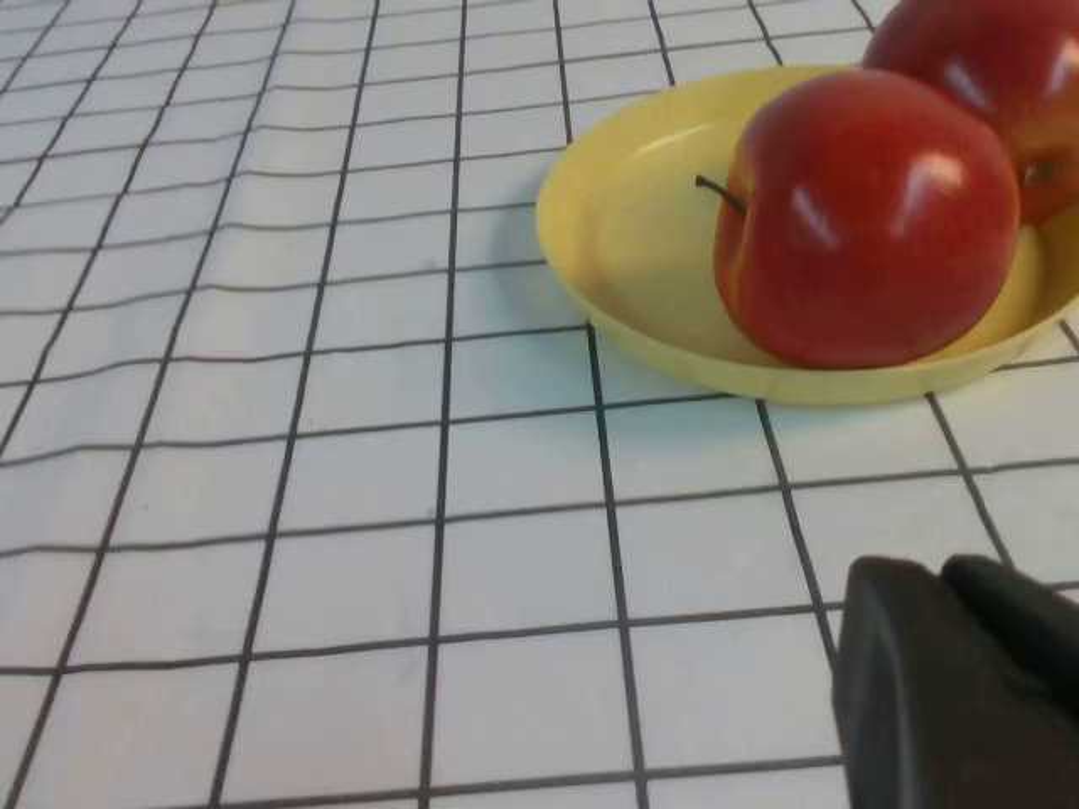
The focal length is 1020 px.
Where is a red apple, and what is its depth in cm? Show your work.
Position in the image: (870, 245)
Opposite edges: (719, 219), (1017, 219)
Span in the image = 1017 - 719 = 298 px
True span ~ 7.8 cm
Depth = focal length * true span / span in the image = 1020 * 7.8 / 298 = 26.7 cm
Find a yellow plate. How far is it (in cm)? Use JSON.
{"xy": [624, 219], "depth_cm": 37.4}
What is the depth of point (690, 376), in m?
0.303
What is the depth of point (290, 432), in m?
0.316
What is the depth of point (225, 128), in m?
0.468
